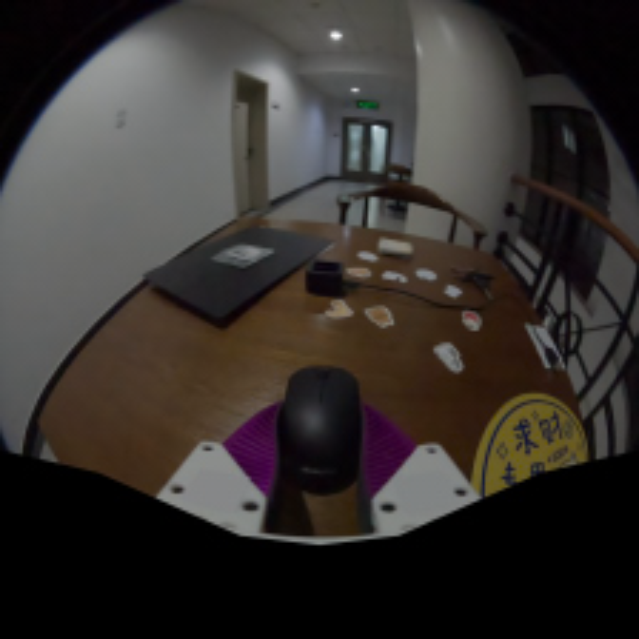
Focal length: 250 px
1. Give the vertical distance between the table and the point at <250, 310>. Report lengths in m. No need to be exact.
0.00 m
